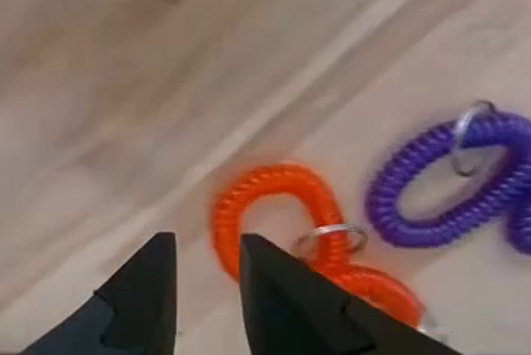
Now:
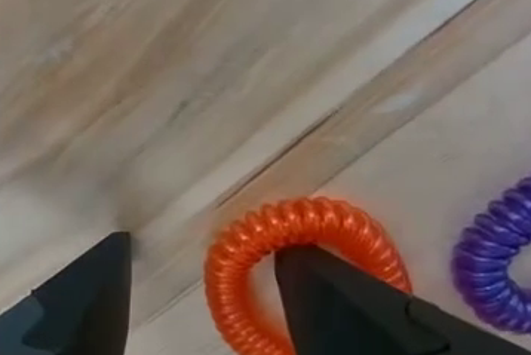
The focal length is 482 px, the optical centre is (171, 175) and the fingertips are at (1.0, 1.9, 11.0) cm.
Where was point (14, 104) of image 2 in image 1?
[79, 113]
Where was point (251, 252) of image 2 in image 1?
[241, 203]
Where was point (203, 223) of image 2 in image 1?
[206, 187]
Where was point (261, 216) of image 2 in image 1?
[246, 178]
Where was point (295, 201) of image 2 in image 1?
[267, 166]
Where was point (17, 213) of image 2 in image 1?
[72, 190]
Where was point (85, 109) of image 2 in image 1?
[124, 117]
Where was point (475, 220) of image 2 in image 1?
[376, 175]
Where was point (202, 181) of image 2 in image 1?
[204, 159]
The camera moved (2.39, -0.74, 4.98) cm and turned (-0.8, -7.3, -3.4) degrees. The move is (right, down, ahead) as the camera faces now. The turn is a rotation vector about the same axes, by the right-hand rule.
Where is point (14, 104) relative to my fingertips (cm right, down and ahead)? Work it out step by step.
Match in image 1: (79, 113)
Lens distortion: small
Corrected for the turn = (79, 113) rotated by (0.8, 7.3, 3.4) degrees = (145, 104)
Parallax in x = 145 − 14 = 131 px
Pixels from centre = 145 − 171 = -26 px
Depth = (focal length × move right − pixels from centre × move ahead) / parallax = (482 × 2.39 − (-26) × 4.98) / 131 = (1151.98 − (-129.48)) / 131 = 1281.46 / 131 = 9.8 cm
Right of the camera = (x − centre x) × depth / focal length = (14 − 171) × 9.8 / 482 = -3.2 cm
Down from the camera = (y − centre y) × depth / focal length = (104 − 175) × 9.8 / 482 = -1.4 cm
Offset = (right, down, depth) − fingertips = (-3.2, -1.4, 9.8) − (1.0, 1.9, 11.0) = (-4.2, -3.3, -1.2) cm
Would closing now pinch that exact spot? no
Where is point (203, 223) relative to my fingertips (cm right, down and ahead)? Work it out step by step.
Match in image 1: (206, 187)
Lens distortion: small
Corrected for the turn = (206, 187) rotated by (0.8, 7.3, 3.4) degrees = (268, 184)
Parallax in x = 268 − 203 = 65 px
Pixels from centre = 268 − 171 = 97 px
Depth = (focal length × move right − pixels from centre × move ahead) / parallax = (482 × 2.39 − 97 × 4.98) / 65 = (1151.98 − 483.06) / 65 = 668.92 / 65 = 10.3 cm
Right of the camera = (x − centre x) × depth / focal length = (203 − 171) × 10.3 / 482 = 0.7 cm
Down from the camera = (y − centre y) × depth / focal length = (223 − 175) × 10.3 / 482 = 1.0 cm
Offset = (right, down, depth) − fingertips = (0.7, 1.0, 10.3) − (1.0, 1.9, 11.0) = (-0.3, -0.9, -0.7) cm
Would closing now pinch that exact spot? maybe
